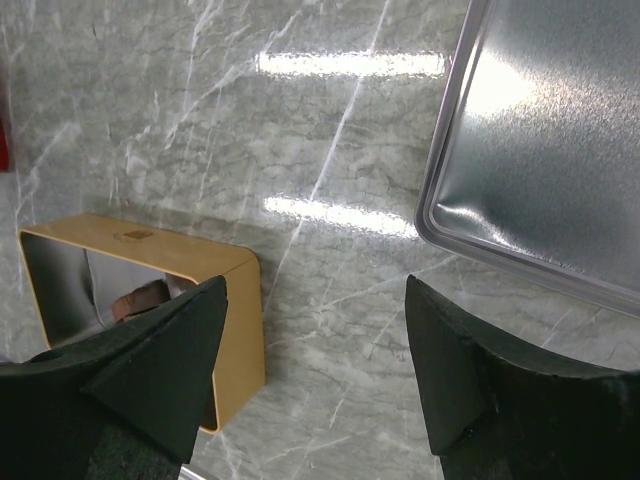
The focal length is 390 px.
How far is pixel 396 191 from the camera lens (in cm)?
20.2

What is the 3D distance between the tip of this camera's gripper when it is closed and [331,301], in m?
0.095

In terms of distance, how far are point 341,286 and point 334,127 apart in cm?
9.2

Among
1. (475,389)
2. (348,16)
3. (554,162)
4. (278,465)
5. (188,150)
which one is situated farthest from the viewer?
(278,465)

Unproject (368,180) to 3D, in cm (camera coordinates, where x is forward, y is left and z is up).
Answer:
(20.7, -2.2, 3.0)

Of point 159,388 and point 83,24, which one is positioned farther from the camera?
point 83,24

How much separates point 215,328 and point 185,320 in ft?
0.097

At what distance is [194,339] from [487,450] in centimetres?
8.0

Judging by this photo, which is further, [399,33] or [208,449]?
[208,449]

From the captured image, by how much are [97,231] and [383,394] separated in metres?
0.231

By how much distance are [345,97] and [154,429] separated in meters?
0.167

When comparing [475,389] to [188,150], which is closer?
[475,389]

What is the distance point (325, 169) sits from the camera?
0.710ft

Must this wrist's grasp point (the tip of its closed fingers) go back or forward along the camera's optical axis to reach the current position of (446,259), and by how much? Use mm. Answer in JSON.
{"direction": "forward", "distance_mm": 51}

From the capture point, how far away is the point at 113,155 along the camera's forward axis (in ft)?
0.962

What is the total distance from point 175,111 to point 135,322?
193mm

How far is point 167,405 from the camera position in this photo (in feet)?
0.310

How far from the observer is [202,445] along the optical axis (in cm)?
35.9

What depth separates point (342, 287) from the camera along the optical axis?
23.5 cm

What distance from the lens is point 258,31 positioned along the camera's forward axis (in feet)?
0.688

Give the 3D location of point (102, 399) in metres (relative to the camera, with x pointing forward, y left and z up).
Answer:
(0.067, 0.039, -0.028)

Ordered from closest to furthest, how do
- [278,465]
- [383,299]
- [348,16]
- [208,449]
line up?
[348,16], [383,299], [278,465], [208,449]

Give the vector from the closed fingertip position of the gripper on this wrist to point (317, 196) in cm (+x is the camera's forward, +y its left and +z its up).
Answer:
(7.5, 0.0, 4.2)

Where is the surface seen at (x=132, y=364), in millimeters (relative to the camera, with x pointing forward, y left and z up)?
(78, 39, -25)

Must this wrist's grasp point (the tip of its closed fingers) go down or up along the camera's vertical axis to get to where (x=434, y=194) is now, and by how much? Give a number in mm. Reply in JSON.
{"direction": "up", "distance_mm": 40}

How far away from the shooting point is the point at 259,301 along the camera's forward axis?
26.4 centimetres

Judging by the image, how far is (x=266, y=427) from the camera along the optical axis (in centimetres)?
30.8
